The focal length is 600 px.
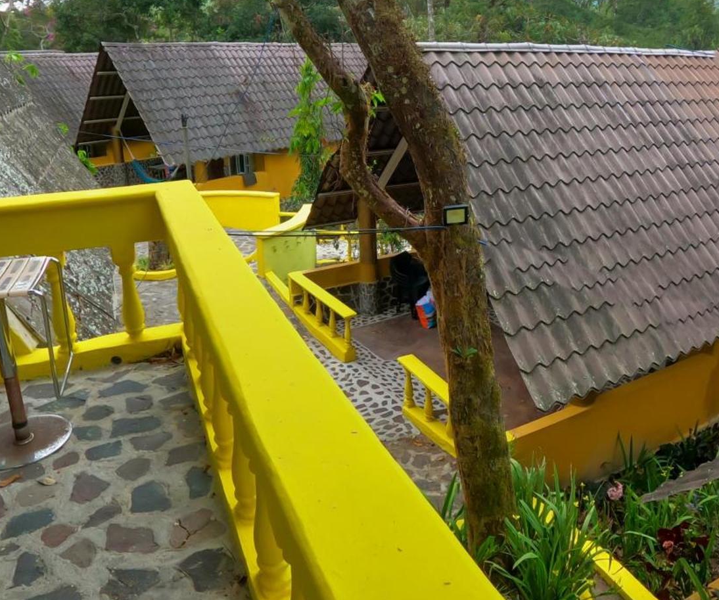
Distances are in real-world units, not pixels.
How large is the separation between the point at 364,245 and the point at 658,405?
4248 millimetres

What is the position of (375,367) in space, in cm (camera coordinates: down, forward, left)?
(69, 679, -22)

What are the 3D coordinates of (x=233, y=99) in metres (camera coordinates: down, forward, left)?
(-5.32, 16.07, 3.21)

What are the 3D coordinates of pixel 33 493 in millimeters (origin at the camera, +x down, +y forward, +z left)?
(744, 2862, 1263)

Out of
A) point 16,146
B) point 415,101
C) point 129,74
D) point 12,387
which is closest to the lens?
point 415,101

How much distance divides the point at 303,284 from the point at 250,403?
6.27 metres

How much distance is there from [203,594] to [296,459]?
117 cm

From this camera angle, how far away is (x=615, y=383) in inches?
162

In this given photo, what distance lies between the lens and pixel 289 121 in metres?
16.7

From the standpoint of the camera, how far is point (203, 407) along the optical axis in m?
2.84

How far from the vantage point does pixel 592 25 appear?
20.7 m

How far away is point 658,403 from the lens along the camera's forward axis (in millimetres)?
4986

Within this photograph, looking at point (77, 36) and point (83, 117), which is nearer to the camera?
point (83, 117)

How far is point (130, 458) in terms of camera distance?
2.99 m

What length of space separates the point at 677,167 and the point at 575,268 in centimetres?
209

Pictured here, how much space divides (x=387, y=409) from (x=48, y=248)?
10.8ft

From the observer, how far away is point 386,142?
6952 mm

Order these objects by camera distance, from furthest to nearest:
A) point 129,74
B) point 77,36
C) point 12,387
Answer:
point 77,36, point 129,74, point 12,387

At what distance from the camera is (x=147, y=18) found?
24919 mm

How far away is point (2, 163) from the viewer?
6.62m

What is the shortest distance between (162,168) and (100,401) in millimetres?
13861

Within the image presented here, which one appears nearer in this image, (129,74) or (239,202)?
(239,202)

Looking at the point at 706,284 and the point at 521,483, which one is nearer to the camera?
the point at 521,483
